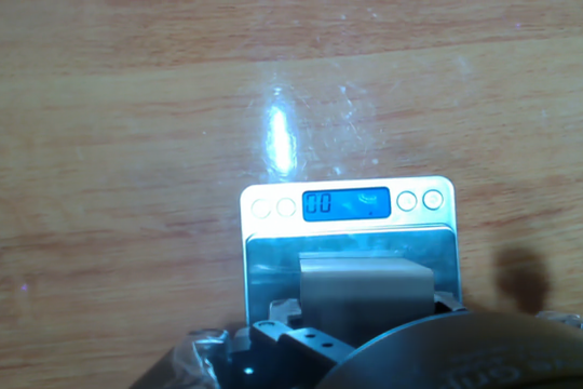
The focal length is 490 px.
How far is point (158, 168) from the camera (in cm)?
25.8
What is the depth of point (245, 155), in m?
0.26
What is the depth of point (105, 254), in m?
0.26
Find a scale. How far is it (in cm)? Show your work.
Position in the image: (380, 219)
Edge pixels: (243, 255), (457, 240)
Size in the image = sqrt((457 - 243)**2 + (255 - 240)**2) = 215 px
True size ~ 10.5 cm
Distance = focal length * true size / size in the image = 490 * 10.5 / 215 = 23.9 cm
